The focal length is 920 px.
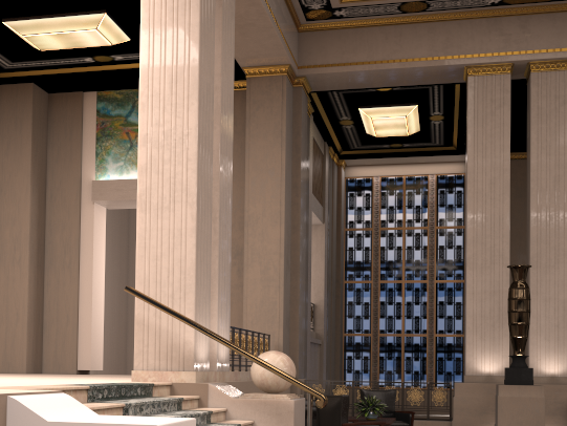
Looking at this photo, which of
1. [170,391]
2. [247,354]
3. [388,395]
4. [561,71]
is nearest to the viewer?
[247,354]

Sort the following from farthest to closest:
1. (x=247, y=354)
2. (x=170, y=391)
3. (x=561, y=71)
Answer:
1. (x=561, y=71)
2. (x=170, y=391)
3. (x=247, y=354)

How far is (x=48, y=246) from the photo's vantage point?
57.0 feet

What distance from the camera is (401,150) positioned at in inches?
910

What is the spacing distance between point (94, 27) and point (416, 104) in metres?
7.35

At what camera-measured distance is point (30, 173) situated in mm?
16934

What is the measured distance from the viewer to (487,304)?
1586 centimetres

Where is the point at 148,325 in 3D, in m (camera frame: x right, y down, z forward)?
(-1.50, 1.24, 10.13)

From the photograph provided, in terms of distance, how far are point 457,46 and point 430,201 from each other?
300 inches

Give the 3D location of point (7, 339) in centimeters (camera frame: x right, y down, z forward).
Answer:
(-506, 229, 1648)

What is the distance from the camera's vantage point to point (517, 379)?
14168mm

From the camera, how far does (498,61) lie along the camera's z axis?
1635cm

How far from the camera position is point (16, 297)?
1658cm

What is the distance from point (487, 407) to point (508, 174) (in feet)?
12.9

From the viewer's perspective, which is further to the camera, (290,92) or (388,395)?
(290,92)

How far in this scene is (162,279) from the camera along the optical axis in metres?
10.2

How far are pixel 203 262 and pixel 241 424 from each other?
2137 mm

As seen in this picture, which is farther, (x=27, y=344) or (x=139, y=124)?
(x=27, y=344)

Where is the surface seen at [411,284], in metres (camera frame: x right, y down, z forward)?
(3.18, 1.81, 23.43)

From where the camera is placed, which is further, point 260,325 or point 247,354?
point 260,325

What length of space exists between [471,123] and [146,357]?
8477 millimetres

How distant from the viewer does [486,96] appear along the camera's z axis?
648 inches

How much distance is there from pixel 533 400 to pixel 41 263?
9114 millimetres
